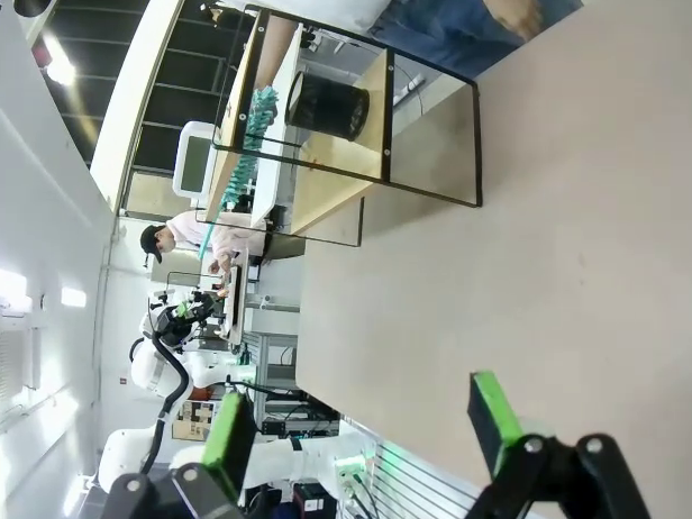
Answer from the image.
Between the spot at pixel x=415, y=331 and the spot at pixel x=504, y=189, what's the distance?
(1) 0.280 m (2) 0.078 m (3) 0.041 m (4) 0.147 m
1
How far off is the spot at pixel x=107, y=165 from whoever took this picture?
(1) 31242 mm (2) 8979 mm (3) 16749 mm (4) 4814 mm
4
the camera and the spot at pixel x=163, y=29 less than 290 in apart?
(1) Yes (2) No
1
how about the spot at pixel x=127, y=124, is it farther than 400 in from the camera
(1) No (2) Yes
1
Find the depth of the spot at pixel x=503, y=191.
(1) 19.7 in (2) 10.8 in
1
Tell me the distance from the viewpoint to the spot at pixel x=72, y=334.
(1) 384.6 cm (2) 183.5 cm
1
